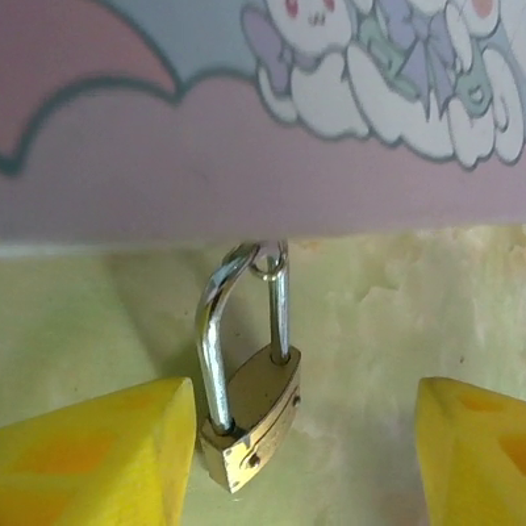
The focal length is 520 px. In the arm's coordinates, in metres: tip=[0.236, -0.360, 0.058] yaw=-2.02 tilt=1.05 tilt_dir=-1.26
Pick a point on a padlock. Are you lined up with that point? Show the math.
Padlock: at (253, 422)
Going straight down, the gripper lands at: (202, 355)
Offset right in the picture ≈ 0.011 m
Offset up in the picture ≈ -0.016 m
Picture right, in the arm's axes = (cos(yaw), sin(yaw)) = (cos(-2.02), sin(-2.02)) = (-0.434, -0.901)
Picture up, in the arm's axes = (-sin(yaw), cos(yaw)) = (0.901, -0.434)
Move = offset right × picture right + offset up × picture up = 0.011 × (-0.434, -0.901) + (-0.016) × (0.901, -0.434) = (-0.019, -0.003) m
New position = tip + move = (0.236, -0.360) + (-0.019, -0.003) = (0.217, -0.363) m
Length of the move = √((-0.019)² + (-0.003)²) = 0.019 m
Lined up (within 0.02 m)? 0.019 < 0.02, so yes
